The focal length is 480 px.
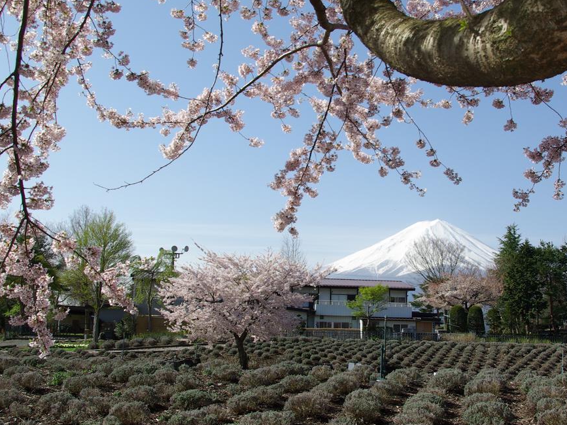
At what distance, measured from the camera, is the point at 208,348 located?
760 inches

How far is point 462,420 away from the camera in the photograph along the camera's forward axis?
23.8 ft

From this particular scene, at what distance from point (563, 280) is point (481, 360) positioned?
75.3 feet

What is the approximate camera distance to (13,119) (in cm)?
296

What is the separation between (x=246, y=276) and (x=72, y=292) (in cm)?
2284

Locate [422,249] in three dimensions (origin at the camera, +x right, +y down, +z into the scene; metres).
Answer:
(14.46, 3.85, 48.98)

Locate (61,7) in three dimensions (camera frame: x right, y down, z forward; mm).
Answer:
(-1850, -1729, 4252)

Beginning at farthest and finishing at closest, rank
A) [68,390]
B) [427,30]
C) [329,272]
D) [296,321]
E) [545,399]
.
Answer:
[329,272]
[296,321]
[68,390]
[545,399]
[427,30]

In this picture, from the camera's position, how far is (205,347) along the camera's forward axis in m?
20.7

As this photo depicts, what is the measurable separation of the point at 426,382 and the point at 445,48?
35.4 ft

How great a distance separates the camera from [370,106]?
626 centimetres

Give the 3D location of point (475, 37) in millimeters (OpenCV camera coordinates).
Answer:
(490, -446, 1178)

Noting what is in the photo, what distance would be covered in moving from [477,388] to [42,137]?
28.6 feet

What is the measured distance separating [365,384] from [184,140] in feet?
23.9

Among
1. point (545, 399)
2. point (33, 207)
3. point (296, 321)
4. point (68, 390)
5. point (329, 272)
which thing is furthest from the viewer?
point (329, 272)

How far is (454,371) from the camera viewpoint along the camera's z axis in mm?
10709

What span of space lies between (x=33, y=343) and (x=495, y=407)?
21.0 ft

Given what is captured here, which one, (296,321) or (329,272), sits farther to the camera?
(329,272)

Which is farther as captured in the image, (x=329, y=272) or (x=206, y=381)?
(x=329, y=272)

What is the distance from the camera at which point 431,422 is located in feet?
22.0

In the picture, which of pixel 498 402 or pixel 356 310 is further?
pixel 356 310

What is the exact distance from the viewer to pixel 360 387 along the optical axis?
9.87 meters

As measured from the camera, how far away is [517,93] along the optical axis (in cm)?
501
